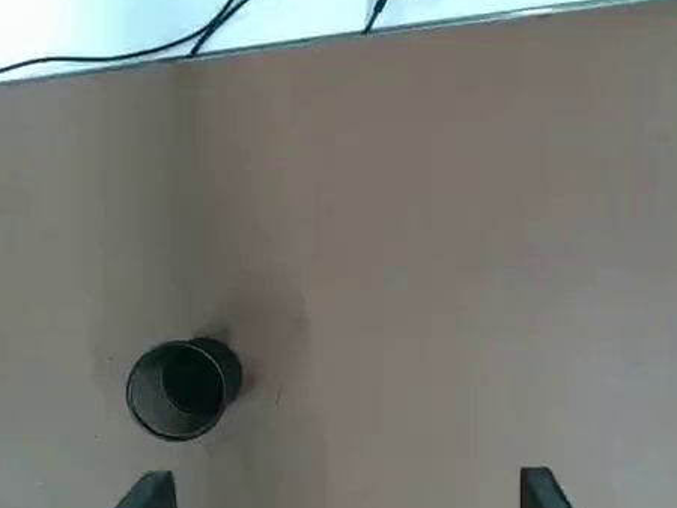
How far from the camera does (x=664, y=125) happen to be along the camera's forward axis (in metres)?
0.637

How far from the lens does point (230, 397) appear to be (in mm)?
585

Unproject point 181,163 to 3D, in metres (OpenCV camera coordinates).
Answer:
(-0.169, -0.098, 0.648)

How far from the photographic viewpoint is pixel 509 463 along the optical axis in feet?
1.999

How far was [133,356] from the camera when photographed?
0.632m

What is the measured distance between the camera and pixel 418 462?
61.3 centimetres

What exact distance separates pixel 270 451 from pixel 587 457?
0.343 meters

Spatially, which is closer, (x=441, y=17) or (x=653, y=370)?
(x=653, y=370)

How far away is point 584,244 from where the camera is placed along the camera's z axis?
0.628 meters

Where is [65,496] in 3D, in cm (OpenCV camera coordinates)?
(-28.3, 25.3, 62.0)

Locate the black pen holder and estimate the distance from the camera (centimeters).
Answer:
[179, 388], 62.3 centimeters

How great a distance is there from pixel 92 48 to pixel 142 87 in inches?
2.81

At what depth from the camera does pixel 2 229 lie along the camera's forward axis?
647mm

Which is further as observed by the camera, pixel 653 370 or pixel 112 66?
pixel 112 66

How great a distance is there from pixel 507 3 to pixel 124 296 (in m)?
0.538

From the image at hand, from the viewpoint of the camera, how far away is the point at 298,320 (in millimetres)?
630

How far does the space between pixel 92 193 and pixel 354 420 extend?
0.372m

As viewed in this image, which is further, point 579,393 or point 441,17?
point 441,17
